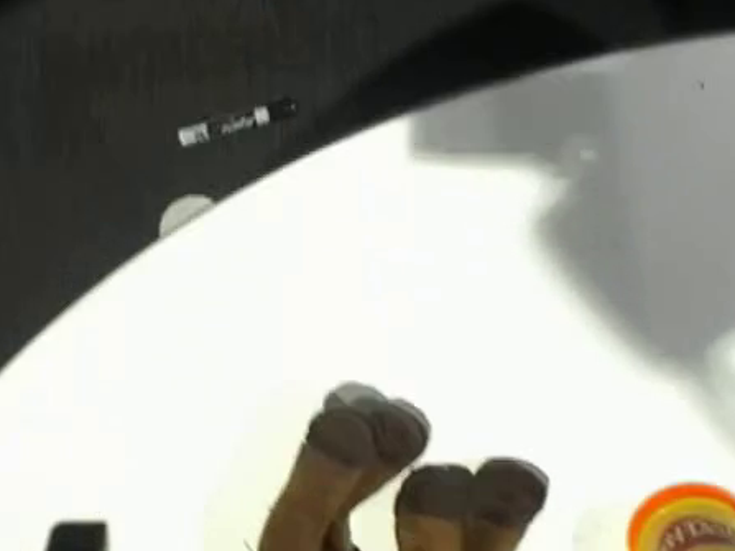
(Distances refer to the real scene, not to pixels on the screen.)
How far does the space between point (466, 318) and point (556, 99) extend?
9.4cm

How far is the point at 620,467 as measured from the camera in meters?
0.526

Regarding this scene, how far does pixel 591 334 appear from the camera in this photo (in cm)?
51.1

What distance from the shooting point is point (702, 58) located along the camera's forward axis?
1.582 feet

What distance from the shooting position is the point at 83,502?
0.543 m

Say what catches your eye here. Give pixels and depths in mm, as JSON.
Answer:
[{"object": "marker", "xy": [237, 122], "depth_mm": 1260}]

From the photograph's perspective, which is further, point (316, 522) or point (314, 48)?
point (314, 48)

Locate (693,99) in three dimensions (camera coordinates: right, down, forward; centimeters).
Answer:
(12.1, -6.5, 48.6)

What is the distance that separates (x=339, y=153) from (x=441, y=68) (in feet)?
2.499

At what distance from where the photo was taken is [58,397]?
1.737ft

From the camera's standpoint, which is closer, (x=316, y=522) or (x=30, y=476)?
(x=316, y=522)

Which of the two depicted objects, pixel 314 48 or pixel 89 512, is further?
pixel 314 48

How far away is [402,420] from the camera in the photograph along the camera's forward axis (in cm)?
51.0

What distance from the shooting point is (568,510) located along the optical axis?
1.744 ft

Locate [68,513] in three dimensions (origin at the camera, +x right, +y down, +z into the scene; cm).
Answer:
(-14.0, 11.1, 54.4)

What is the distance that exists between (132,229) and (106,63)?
0.175m

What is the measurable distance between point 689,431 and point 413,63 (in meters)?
0.773

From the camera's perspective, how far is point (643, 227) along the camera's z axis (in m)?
0.499
